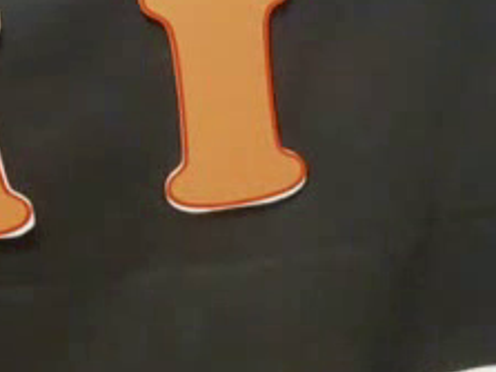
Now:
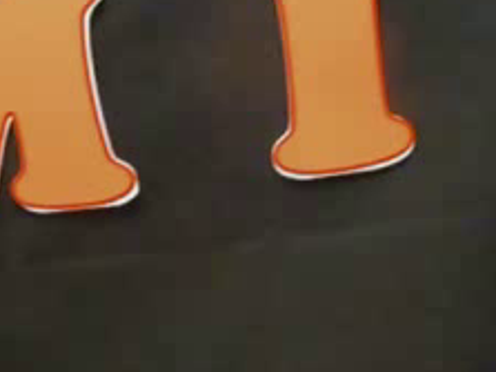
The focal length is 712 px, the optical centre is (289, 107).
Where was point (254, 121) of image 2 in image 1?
[148, 155]
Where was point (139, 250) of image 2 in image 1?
[35, 281]
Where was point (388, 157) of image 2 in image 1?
[280, 190]
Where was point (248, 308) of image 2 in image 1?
[143, 338]
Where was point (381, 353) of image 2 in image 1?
out of view
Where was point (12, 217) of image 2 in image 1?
out of view
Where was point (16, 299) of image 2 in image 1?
out of view
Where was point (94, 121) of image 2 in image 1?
out of view
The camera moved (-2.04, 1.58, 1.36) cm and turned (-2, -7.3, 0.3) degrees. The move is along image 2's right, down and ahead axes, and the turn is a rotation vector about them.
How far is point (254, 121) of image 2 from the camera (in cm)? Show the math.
In image 1: (148, 155)
Lens distortion: too large to triangulate
Estimated depth: about 80.4 cm
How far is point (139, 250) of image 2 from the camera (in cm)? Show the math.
In image 1: (35, 281)
Lens distortion: too large to triangulate
Estimated depth: about 82.0 cm
